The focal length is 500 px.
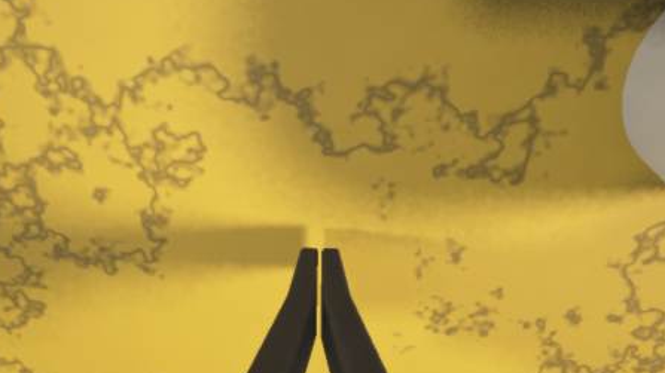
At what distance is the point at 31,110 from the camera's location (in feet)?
0.360

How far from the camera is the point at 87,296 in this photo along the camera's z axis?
0.133m

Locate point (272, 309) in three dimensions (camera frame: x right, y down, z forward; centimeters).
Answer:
(-1.6, 3.3, 13.5)

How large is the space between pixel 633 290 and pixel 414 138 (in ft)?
0.240

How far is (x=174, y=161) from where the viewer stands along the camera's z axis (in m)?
0.115

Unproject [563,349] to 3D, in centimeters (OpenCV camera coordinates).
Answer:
(6.4, 4.6, 14.1)

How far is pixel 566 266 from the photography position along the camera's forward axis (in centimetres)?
12.9

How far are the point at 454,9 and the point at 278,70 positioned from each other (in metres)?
0.038

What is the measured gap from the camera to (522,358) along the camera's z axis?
0.142m

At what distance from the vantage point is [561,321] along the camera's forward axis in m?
0.137

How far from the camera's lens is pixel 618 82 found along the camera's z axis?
10.8 centimetres

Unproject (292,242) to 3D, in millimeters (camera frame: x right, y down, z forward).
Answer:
(-10, 14, 125)

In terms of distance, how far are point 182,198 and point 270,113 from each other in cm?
3.1

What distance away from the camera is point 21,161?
115 mm

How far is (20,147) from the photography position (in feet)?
0.373
